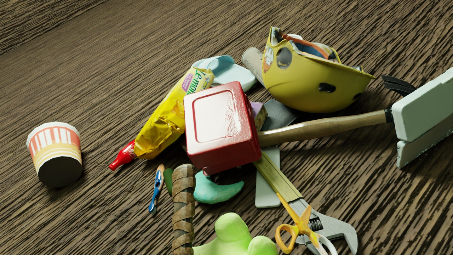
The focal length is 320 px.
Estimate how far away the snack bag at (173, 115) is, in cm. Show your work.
Edges: (206, 69), (142, 158)
Actual span ≈ 26.0 cm
Span in pixels = √((206 − 142)² + (158 − 69)²) = 110 px
Distance from the camera = focal length × actual span / span in pixels = 320 × 26.0 / 110 = 75.6 cm
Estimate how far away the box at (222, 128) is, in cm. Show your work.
Edges: (207, 88), (230, 169)
Actual span ≈ 16.1 cm
Span in pixels = √((230 − 207)² + (169 − 88)²) = 84 px
Distance from the camera = focal length × actual span / span in pixels = 320 × 16.1 / 84 = 61.3 cm
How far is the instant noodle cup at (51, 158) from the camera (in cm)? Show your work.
Edges: (54, 121), (54, 187)
Actual span ≈ 16.1 cm
Span in pixels = 187 − 121 = 66 px
Distance from the camera = focal length × actual span / span in pixels = 320 × 16.1 / 66 = 78.1 cm
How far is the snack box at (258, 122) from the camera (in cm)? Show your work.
Edges: (184, 151), (263, 104)
Actual span ≈ 19.9 cm
Span in pixels = √((263 − 184)² + (151 − 104)²) = 92 px
Distance from the camera = focal length × actual span / span in pixels = 320 × 19.9 / 92 = 69.2 cm
